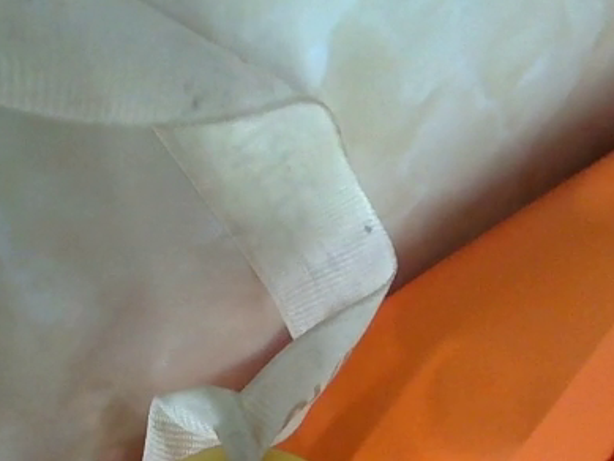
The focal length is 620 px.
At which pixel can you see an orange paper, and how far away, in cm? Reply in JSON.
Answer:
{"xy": [535, 341], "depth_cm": 12.5}

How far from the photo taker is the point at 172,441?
0.401 feet

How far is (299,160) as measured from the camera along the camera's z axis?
0.104m

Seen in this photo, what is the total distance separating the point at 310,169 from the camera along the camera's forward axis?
0.107m

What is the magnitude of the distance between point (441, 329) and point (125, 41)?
8.7cm

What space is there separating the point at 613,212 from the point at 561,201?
0.011 m

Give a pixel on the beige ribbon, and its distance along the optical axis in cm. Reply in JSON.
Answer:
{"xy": [283, 223], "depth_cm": 11.0}

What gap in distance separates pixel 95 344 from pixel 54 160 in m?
0.039

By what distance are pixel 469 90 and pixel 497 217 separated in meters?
0.050

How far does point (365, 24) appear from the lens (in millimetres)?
99

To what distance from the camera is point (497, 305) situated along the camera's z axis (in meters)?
0.130

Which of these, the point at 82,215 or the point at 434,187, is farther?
the point at 434,187

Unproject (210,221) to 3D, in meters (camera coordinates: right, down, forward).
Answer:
(-0.016, -0.001, 0.104)

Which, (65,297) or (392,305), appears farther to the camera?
(392,305)

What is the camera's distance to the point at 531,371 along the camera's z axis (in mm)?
123

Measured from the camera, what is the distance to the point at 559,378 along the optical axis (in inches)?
4.82

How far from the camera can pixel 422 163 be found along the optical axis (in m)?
0.131

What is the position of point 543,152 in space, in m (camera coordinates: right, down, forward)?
(0.058, -0.019, 0.160)

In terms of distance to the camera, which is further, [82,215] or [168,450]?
[168,450]
